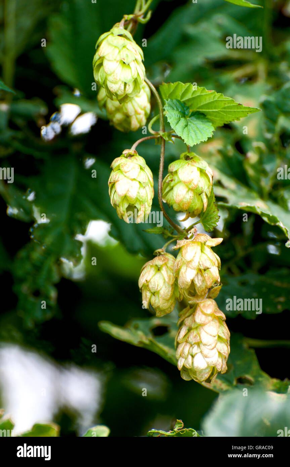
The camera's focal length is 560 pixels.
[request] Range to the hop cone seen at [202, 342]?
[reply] around 256 mm
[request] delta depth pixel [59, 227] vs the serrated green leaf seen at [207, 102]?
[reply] around 129 mm
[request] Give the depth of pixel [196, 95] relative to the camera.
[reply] around 274 mm
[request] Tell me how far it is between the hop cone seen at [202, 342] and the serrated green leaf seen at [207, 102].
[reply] around 116 mm
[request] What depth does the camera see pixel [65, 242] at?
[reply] around 397 mm
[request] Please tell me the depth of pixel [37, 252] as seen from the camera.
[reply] around 403 mm
